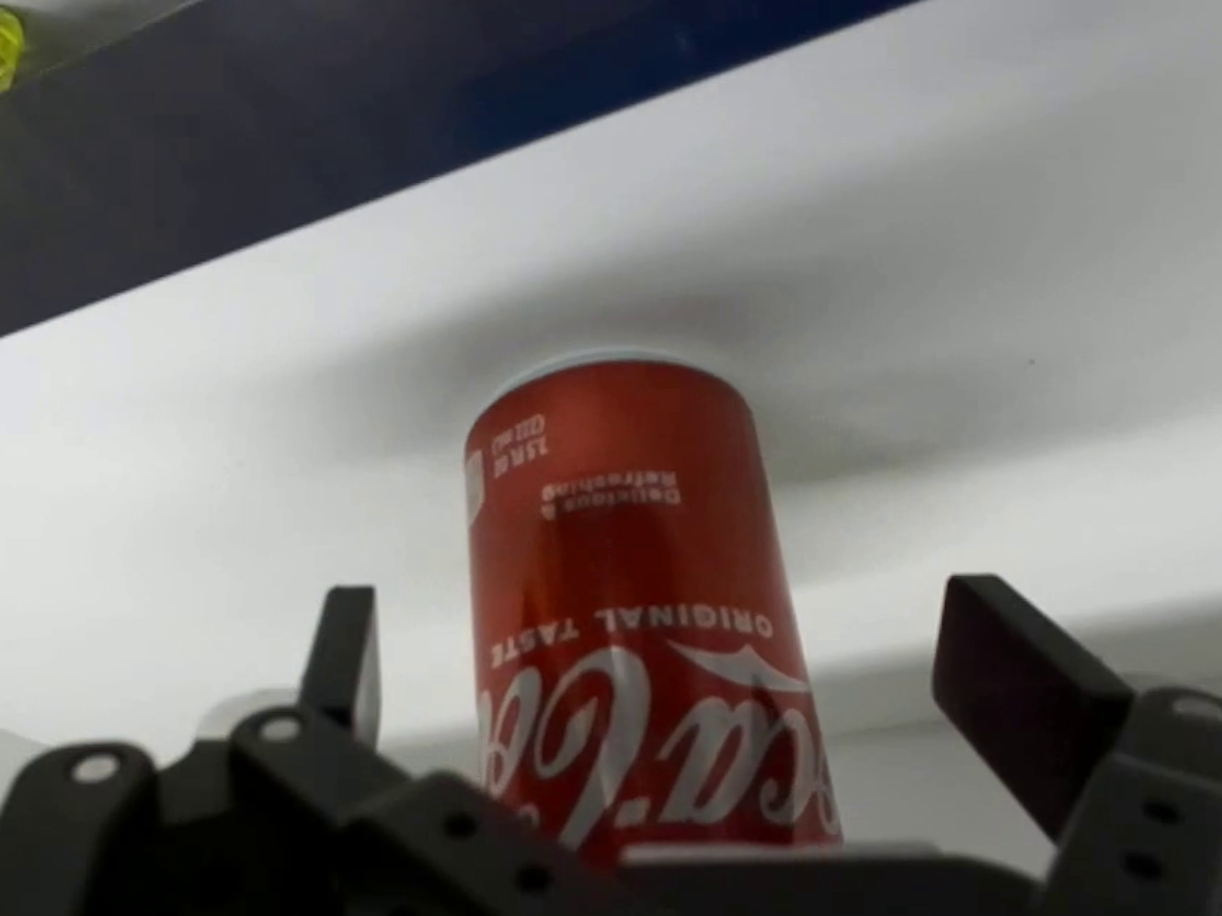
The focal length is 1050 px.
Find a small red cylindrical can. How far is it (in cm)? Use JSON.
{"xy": [645, 702], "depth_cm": 15.5}
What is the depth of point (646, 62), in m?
0.144
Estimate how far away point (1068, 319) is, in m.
0.184
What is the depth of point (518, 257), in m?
0.166
